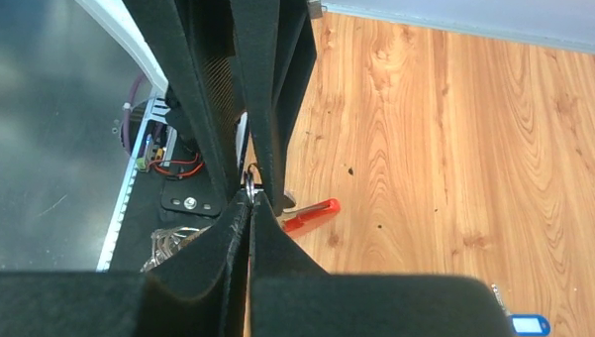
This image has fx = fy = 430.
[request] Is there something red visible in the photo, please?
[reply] Yes, there is.
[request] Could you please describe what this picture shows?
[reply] Black gripper fingers are seen close up over a wood-grain surface, with a red object, a blue-and-white tag-like item, and some wiring and hardware nearby.
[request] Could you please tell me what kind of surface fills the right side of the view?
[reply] A light brown wood-grain surface
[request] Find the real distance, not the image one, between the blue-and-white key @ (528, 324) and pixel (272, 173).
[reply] 45.2 cm
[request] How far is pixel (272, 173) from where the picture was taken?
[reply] 14.7 cm
